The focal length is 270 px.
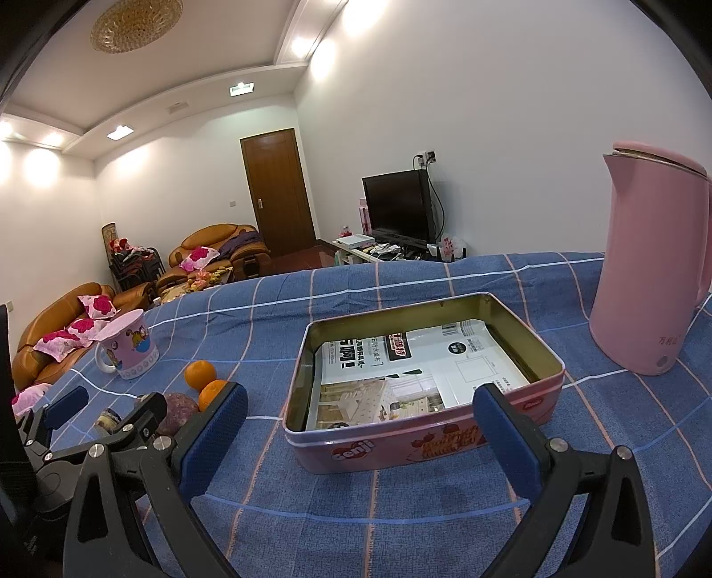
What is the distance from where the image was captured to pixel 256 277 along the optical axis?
126.62 inches

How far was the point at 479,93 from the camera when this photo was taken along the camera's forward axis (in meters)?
0.928

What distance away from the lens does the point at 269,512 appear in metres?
0.138

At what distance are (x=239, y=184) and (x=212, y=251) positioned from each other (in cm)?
130.2

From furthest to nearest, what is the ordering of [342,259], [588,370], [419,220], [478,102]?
[342,259], [419,220], [478,102], [588,370]

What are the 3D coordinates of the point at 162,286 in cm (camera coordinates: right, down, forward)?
(-244.2, -23.8, 276.9)

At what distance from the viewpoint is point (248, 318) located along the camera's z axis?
1.210ft

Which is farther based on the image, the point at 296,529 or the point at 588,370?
the point at 588,370

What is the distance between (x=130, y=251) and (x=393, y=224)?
12.172 feet

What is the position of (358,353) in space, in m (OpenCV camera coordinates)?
(0.000, 0.051, 0.292)

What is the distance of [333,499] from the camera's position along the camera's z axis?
0.147 meters

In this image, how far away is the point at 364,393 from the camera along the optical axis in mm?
242

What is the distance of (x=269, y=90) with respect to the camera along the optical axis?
312.2 cm

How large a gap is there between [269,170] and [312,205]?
3.065 feet

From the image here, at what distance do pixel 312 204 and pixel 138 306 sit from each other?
311.3 cm

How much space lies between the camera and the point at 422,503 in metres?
0.135

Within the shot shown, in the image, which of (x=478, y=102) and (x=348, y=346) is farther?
(x=478, y=102)

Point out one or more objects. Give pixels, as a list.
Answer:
- tall pink kettle [649, 262]
- pink tin [530, 410]
